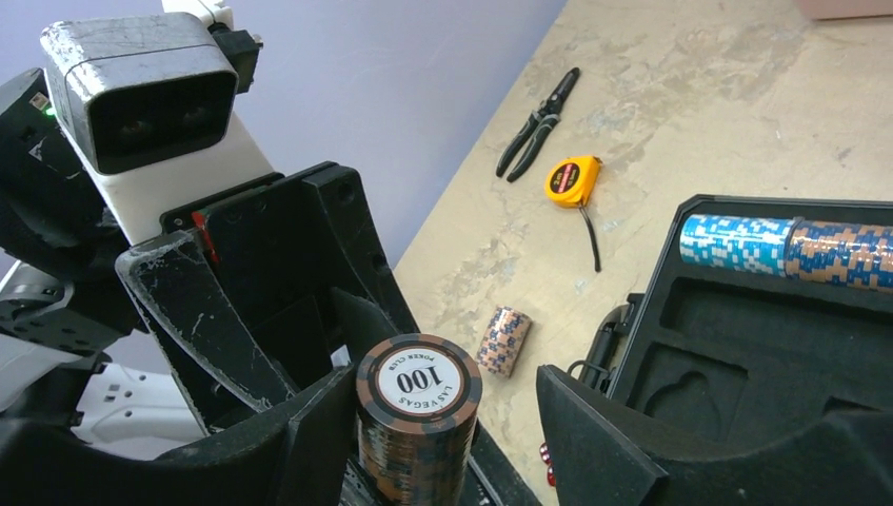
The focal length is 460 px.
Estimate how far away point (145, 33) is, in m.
0.127
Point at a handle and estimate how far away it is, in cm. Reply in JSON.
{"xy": [550, 120], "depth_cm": 60.1}
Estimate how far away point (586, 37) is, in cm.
63.8
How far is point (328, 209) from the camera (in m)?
0.179
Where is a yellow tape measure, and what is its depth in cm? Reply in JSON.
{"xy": [575, 173], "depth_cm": 51.1}
